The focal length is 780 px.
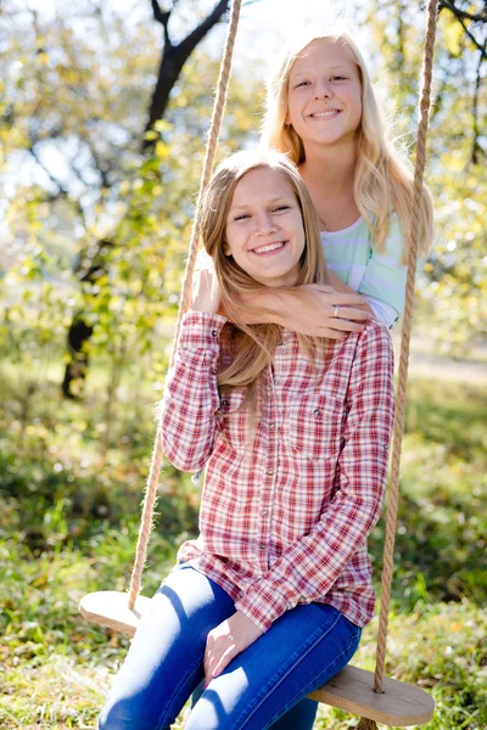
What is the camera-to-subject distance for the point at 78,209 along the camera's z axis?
715 cm

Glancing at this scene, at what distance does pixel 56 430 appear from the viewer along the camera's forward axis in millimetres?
5789

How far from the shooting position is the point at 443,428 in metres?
8.62

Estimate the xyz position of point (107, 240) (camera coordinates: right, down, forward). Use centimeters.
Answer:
(-87, -80, 499)

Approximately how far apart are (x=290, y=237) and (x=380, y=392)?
44cm

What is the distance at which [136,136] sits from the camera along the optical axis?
9.30 meters

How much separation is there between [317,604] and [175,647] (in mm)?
340

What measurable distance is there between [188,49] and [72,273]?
174 centimetres

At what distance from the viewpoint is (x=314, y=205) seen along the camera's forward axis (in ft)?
7.18

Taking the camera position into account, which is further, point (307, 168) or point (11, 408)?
point (11, 408)

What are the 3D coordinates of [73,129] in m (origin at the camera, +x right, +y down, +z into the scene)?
(-2.05, -2.85, 9.38)

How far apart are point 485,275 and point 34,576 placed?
170 inches

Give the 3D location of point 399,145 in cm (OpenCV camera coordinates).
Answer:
(48, -68, 240)

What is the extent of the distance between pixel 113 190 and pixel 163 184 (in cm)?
382

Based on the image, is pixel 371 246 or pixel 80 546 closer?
pixel 371 246

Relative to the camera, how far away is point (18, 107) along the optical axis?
7938 millimetres

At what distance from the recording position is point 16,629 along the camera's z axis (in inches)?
121

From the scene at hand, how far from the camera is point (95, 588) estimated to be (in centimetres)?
344

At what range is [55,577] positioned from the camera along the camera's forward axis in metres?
3.45

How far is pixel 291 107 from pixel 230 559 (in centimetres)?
123

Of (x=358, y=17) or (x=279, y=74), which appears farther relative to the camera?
(x=358, y=17)

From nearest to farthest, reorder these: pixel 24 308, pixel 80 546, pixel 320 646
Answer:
1. pixel 320 646
2. pixel 80 546
3. pixel 24 308

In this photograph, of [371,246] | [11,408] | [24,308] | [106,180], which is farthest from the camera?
[106,180]
